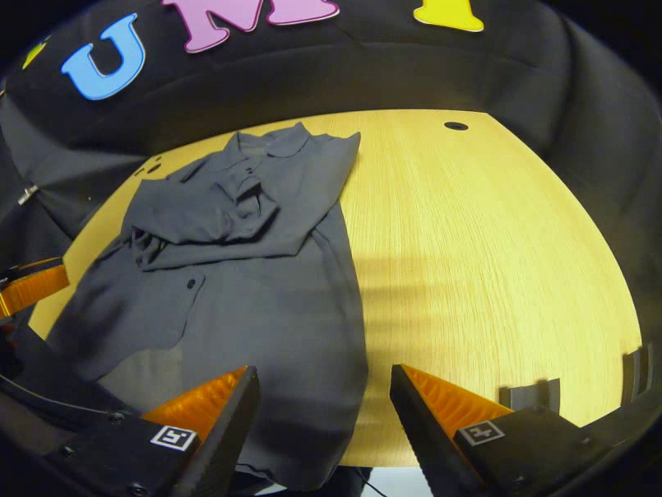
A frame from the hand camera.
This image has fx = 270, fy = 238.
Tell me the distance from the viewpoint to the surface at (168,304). 26.6cm
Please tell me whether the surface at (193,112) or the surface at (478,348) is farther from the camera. the surface at (193,112)
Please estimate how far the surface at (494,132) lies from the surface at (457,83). 18.3cm
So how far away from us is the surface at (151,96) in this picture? 48.4cm
